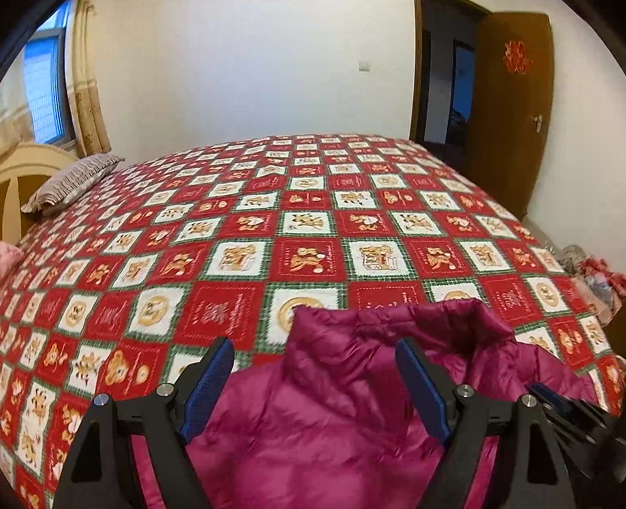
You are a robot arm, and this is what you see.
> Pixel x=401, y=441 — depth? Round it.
13 centimeters
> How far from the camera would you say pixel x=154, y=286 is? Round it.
29 centimeters
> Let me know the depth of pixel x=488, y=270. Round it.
30 centimeters
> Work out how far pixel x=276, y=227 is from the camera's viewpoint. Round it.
39 centimeters
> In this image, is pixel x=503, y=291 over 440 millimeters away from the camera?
no
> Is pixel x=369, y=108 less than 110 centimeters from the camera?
no
